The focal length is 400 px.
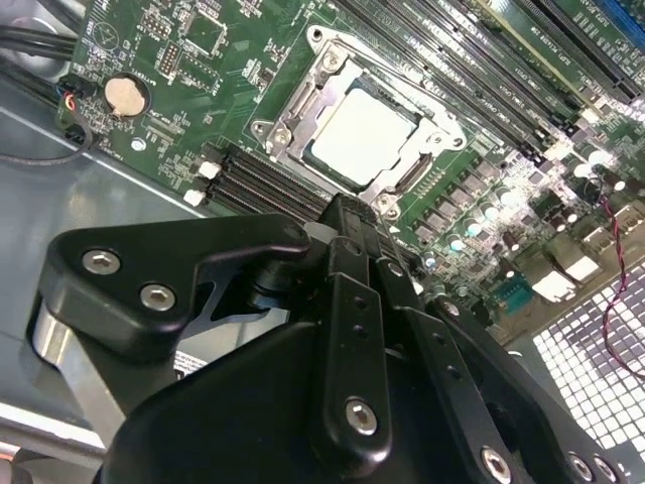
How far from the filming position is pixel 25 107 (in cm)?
22.0

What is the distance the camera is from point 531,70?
0.20 m

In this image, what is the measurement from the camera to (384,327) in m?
0.11

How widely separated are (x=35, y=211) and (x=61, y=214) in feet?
0.03

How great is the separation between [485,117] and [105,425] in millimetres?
215

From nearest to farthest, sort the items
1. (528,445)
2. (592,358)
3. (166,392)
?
1. (166,392)
2. (528,445)
3. (592,358)

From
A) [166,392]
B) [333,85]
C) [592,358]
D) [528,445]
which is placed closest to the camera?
[166,392]

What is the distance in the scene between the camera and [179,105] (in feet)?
0.70

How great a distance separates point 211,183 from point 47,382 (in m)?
0.16

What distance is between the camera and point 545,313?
0.26m

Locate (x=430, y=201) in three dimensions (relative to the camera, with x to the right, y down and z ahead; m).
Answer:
(0.067, -0.023, 0.245)

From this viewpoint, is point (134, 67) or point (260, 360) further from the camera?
point (134, 67)

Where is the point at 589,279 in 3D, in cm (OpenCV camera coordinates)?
(16.4, 2.5, 24.1)

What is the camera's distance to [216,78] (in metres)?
0.21

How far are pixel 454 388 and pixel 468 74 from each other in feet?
0.57

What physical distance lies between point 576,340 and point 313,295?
20.0cm

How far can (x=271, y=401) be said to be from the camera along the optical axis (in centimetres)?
6.8

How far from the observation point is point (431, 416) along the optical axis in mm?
76

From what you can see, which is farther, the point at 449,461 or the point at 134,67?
the point at 134,67

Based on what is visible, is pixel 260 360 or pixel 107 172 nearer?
pixel 260 360

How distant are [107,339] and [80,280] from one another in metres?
0.01

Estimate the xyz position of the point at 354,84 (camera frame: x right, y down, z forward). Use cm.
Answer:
(1.7, -7.9, 20.2)

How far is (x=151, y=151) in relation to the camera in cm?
23.0
